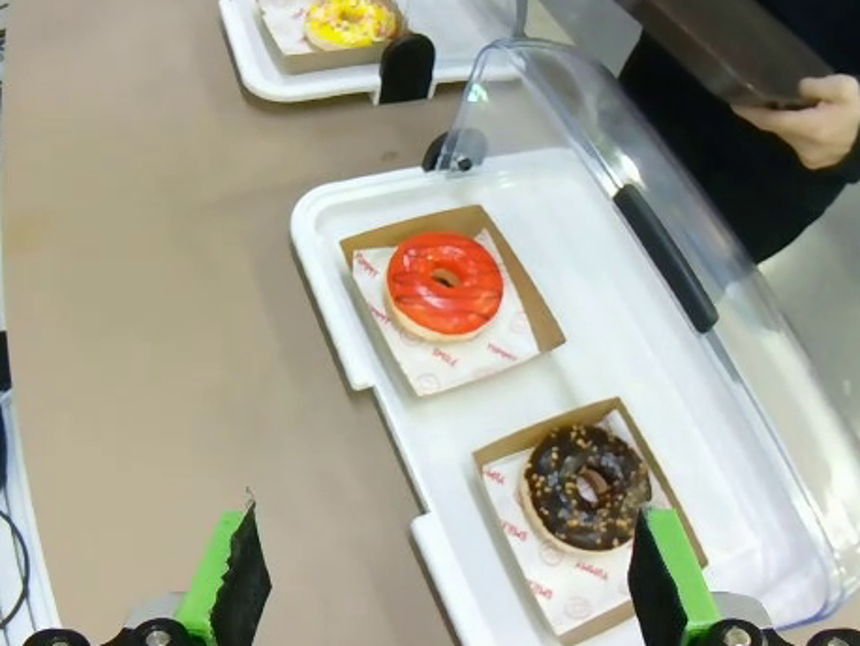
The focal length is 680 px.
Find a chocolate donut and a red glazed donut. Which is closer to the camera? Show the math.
Chocolate donut: pixel (584, 489), depth ≈ 44.8 cm
Red glazed donut: pixel (442, 275), depth ≈ 51.2 cm
Compare the depths: 44.8 < 51.2
Closer to the camera: chocolate donut
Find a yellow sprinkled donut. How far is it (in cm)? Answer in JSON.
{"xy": [342, 21], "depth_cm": 65.2}
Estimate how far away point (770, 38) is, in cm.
53.2
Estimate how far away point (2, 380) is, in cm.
55.6
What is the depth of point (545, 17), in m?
2.383
